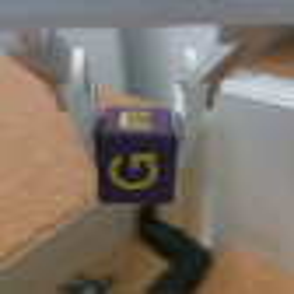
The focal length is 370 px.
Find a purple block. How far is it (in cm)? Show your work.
Location: (134, 152)
Opposite edges: (134, 110), (134, 201)
Size in the image = 201 - 110 = 91 px
Physical size ≈ 4.6 cm
Distance from the camera = focal length × physical size / size in the image = 370 × 4.6 / 91 = 18.7 cm
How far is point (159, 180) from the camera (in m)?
0.183
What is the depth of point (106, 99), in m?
0.468
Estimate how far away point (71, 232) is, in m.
0.296
